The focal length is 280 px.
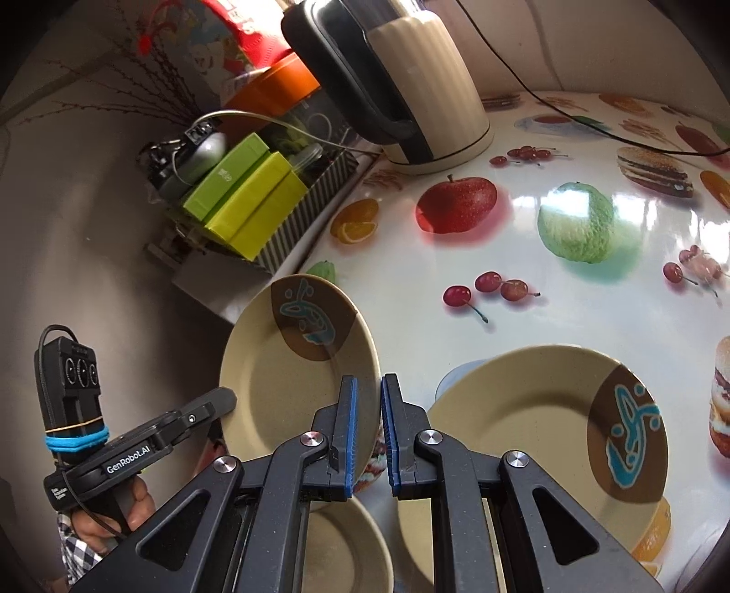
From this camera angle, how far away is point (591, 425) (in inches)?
3.88

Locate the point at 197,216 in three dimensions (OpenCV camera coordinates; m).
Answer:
(-0.235, -0.132, 0.329)

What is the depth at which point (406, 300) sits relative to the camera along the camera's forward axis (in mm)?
217

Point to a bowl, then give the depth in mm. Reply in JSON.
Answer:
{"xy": [346, 547], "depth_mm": 135}

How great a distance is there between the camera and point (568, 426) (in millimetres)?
107

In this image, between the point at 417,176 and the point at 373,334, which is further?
the point at 417,176

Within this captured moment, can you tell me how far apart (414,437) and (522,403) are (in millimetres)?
83

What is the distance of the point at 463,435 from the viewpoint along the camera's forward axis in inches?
5.32

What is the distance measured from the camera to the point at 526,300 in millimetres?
163

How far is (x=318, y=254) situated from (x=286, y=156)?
26.1 cm

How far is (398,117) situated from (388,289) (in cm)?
17.5

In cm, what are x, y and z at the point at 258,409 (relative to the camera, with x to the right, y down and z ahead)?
(-7.5, 7.0, 18.1)

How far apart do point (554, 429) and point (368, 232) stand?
0.245 m

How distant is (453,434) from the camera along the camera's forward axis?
0.449 feet

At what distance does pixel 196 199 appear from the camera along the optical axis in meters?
0.319

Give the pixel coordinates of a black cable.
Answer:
(593, 123)

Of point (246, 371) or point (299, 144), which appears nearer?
point (246, 371)

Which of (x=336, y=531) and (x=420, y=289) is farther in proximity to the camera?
(x=420, y=289)

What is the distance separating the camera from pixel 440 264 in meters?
0.216
